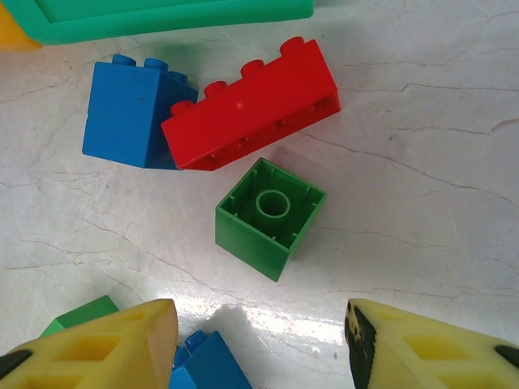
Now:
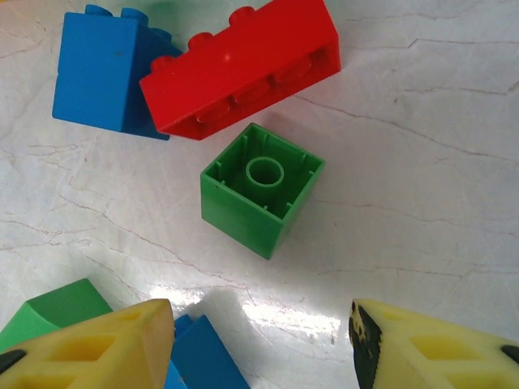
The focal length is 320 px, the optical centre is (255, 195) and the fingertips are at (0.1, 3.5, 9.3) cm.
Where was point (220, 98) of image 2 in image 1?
[233, 140]
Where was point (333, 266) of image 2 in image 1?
[335, 287]
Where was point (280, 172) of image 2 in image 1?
[286, 203]
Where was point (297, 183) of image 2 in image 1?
[301, 213]
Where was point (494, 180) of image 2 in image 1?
[480, 210]
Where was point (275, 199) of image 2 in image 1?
[282, 229]
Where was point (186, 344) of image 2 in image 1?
[201, 357]
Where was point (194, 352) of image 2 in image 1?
[208, 365]
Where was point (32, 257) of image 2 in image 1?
[56, 275]
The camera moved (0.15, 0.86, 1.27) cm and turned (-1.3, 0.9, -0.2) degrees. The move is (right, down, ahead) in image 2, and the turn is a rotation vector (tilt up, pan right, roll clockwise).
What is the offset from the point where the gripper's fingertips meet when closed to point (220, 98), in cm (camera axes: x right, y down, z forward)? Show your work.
Match in image 1: (233, 140)
Lens distortion: small
Corrected for the turn = (233, 140) rotated by (1.3, -0.9, 0.2) degrees = (228, 132)
Disparity in y = 132 - 98 = 34 px
Pixels from centre = 132 - 195 = -63 px
Depth = (focal length * move down - pixels from centre * move ahead) / disparity = (320 * 0.86 - (-63) * 1.27) / 34 = (275.2 - (-80.01)) / 34 = 355.21 / 34 = 10.4 cm
Right of the camera = (x - centre x) * depth / focal length = (220 - 255) * 10.4 / 320 = -1.1 cm
Down from the camera = (y - centre y) * depth / focal length = (98 - 195) * 10.4 / 320 = -3.2 cm
From the fingertips = (right, down, depth) - fingertips = (-1.1, -3.2, 10.4) - (0.1, 3.5, 9.3) = (-1.2, -6.7, 1.1) cm
Would closing now pinch that exact spot? no
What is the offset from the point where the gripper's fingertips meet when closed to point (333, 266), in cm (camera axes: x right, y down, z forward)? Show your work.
Match in image 1: (335, 287)
Lens distortion: small
Corrected for the turn = (335, 287) rotated by (1.3, -0.9, 0.2) degrees = (329, 279)
Disparity in y = 279 - 266 = 13 px
Pixels from centre = 279 - 195 = 84 px
Depth = (focal length * move down - pixels from centre * move ahead) / disparity = (320 * 0.86 - 84 * 1.27) / 13 = (275.2 - 106.68) / 13 = 168.52 / 13 = 13.0 cm
Right of the camera = (x - centre x) * depth / focal length = (333 - 255) * 13.0 / 320 = 3.2 cm
Down from the camera = (y - centre y) * depth / focal length = (266 - 195) * 13.0 / 320 = 2.9 cm
From the fingertips = (right, down, depth) - fingertips = (3.2, 2.9, 13.0) - (0.1, 3.5, 9.3) = (3.1, -0.6, 3.7) cm
Would closing now pinch that exact spot? no
